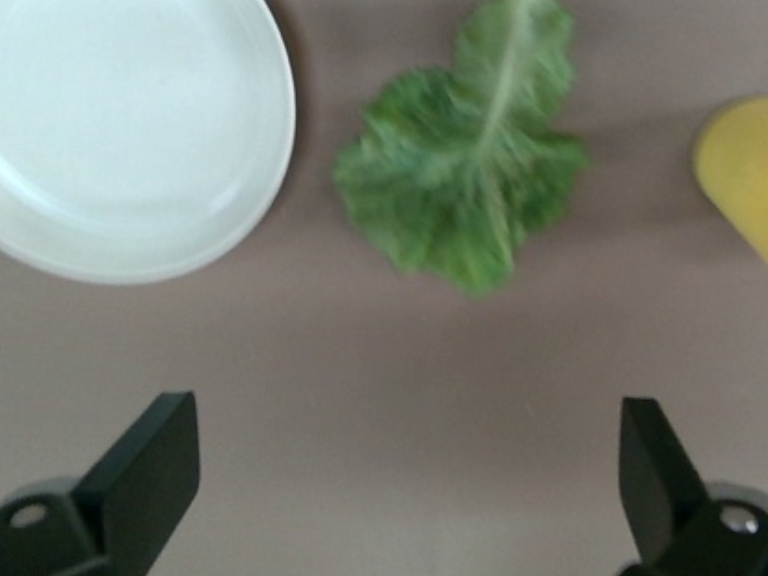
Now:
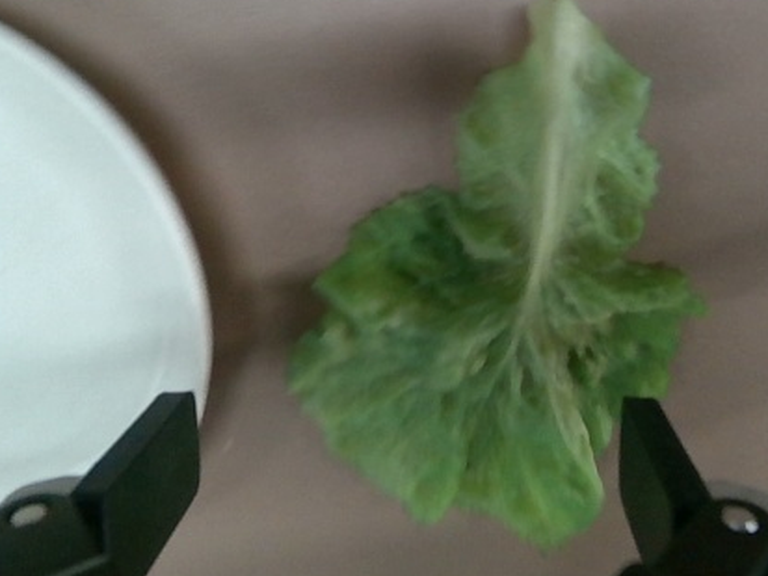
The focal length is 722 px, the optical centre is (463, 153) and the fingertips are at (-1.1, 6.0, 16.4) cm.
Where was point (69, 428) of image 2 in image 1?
[188, 185]
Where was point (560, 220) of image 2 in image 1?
[510, 95]
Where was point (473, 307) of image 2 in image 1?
[451, 143]
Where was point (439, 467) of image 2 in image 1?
[416, 240]
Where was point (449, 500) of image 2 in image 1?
[418, 262]
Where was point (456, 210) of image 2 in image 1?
[449, 82]
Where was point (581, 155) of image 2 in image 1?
[526, 57]
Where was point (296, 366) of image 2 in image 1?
[339, 163]
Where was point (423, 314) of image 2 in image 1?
[421, 142]
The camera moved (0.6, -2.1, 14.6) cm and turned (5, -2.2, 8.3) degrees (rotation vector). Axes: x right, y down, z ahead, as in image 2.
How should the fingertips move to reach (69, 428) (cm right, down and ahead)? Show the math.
In image 1: (188, 185)
Lens distortion: small
Corrected for the turn = (188, 185) rotated by (-5, 2.2, -8.3) degrees = (229, 285)
Shift in x = 229 - 69 = 160 px
Pixels from centre = 229 - 463 = -234 px
Depth = (focal length * move right - pixels from centre * move ahead) / shift = (722 * 0.6 - (-234) * 14.6) / 160 = (433.2 - (-3416.4)) / 160 = 3849.6 / 160 = 24.1 cm
Right of the camera: about -13.3 cm
Down from the camera: about 9.3 cm
Offset = (right, down, depth) - fingertips = (-13.3, 9.3, 24.1) - (-1.1, 6.0, 16.4) = (-12.2, 3.3, 7.7) cm
Between the fingers? no
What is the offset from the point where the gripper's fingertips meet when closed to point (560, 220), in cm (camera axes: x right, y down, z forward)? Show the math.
In image 1: (510, 95)
Lens distortion: small
Corrected for the turn = (510, 95) rotated by (-5, 2.2, -8.3) degrees = (533, 150)
Shift in y = 150 - 220 = -70 px
Pixels from centre = 150 - 153 = -3 px
Depth = (focal length * move down - pixels from centre * move ahead) / shift = (722 * (-2.1) - (-3) * 14.6) / (-70) = (-1516.2 - (-43.8)) / (-70) = -1472.4 / (-70) = 21.0 cm
Right of the camera = (x - centre x) * depth / focal length = (560 - 463) * 21.0 / 722 = 2.8 cm
Down from the camera = (y - centre y) * depth / focal length = (220 - 153) * 21.0 / 722 = 1.9 cm
Offset = (right, down, depth) - fingertips = (2.8, 1.9, 21.0) - (-1.1, 6.0, 16.4) = (3.9, -4.1, 4.6) cm
Between the fingers? no
